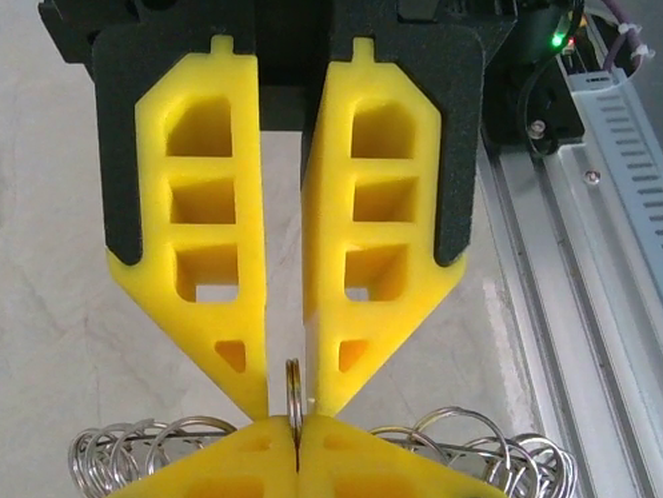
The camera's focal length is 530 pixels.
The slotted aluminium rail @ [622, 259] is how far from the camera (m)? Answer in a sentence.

The camera sees the slotted aluminium rail @ [622, 259] at a depth of 0.349 m.

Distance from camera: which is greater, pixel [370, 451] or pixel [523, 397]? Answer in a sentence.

Between pixel [370, 451] and pixel [523, 397], the one lying at greater depth is pixel [523, 397].

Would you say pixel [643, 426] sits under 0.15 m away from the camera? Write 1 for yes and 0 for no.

0

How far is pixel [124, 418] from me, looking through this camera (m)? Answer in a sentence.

The z-distance from the camera to pixel [124, 418] is 0.312 m.

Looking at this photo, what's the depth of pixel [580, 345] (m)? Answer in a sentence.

From the lens, pixel [580, 345] is about 0.323 m away.

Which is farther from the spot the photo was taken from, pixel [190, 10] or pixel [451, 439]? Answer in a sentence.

Of pixel [190, 10] and pixel [451, 439], the one with the larger depth is pixel [451, 439].

